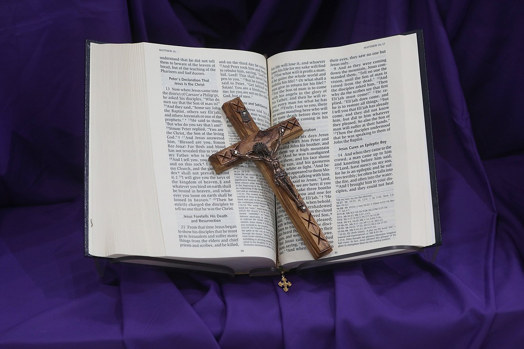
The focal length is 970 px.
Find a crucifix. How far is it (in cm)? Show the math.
Position in the image: (270, 168)
Opposite edges: (228, 102), (325, 253)
Span in pixels = √((325 - 228)² + (253 - 102)²) = 179 px
Real span ≈ 17.8 cm
Distance = focal length × real span / span in pixels = 970 × 17.8 / 179 = 96.5 cm
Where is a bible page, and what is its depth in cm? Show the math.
Position in the image: (356, 145)
Opposite edges: (345, 46), (367, 249)
Span in pixels = √((367 - 345)² + (249 - 46)²) = 204 px
Real span ≈ 20.8 cm
Distance = focal length × real span / span in pixels = 970 × 20.8 / 204 = 98.9 cm
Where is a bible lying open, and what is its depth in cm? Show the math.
Position in the image: (239, 204)
Opposite edges: (87, 160), (430, 152)
Span in pixels = √((430 - 87)² + (160 - 152)²) = 343 px
Real span ≈ 34.4 cm
Distance = focal length × real span / span in pixels = 970 × 34.4 / 343 = 97.3 cm
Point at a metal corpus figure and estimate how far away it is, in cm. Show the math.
Position in the image: (274, 166)
Opposite edges: (255, 143), (307, 209)
Span in pixels = √((307 - 255)² + (209 - 143)²) = 84 px
Real span ≈ 8.3 cm
Distance = focal length × real span / span in pixels = 970 × 8.3 / 84 = 95.8 cm
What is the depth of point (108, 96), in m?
0.968
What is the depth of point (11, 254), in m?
1.019
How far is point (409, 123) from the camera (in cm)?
98.3
